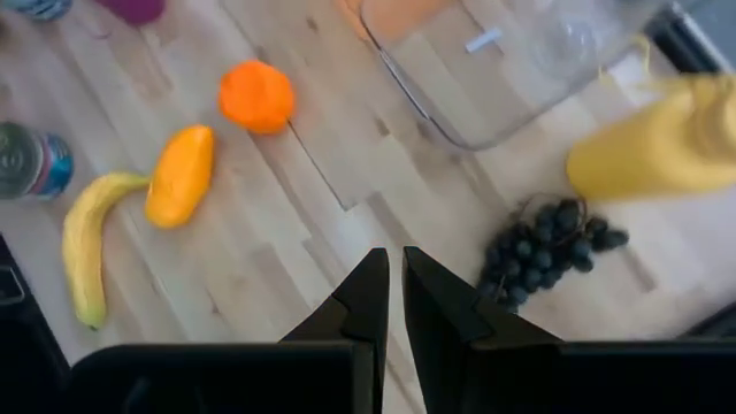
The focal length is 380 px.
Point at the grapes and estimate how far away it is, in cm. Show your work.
Position in the image: (550, 250)
Edges: (479, 280), (598, 216)
Apparent size = √((598 - 479)² + (280 - 216)²) = 135 px
Real size ≈ 12.5 cm
Distance = focal length · real size / apparent size = 380 · 12.5 / 135 = 35.2 cm
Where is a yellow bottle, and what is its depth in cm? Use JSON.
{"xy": [661, 143], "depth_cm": 24.6}
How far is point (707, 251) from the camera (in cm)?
36.0
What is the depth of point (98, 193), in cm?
40.2
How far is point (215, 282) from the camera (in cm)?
41.2
